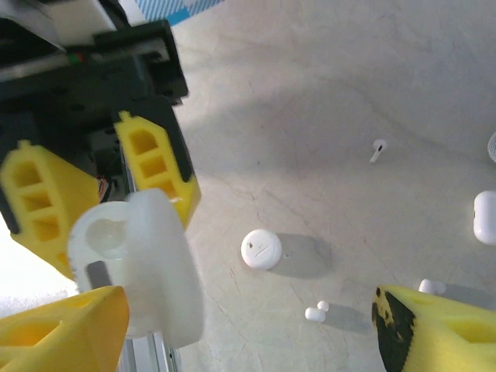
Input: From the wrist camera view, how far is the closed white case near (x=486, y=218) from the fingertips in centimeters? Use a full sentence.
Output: The gap between the jaw tips and the closed white case near (x=486, y=218) is about 33.2 cm.
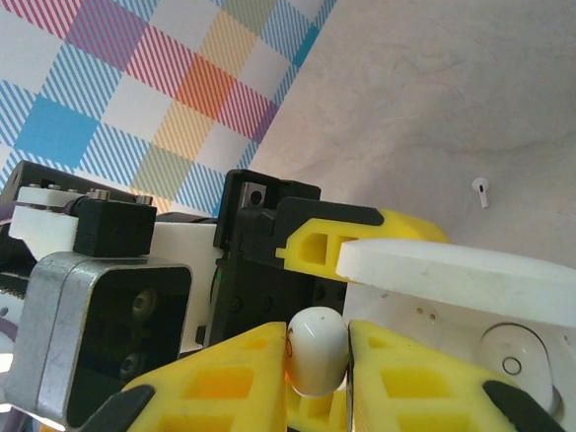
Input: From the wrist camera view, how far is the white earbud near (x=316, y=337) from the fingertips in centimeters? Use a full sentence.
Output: The gap between the jaw tips and the white earbud near (x=316, y=337) is about 0.9 cm.
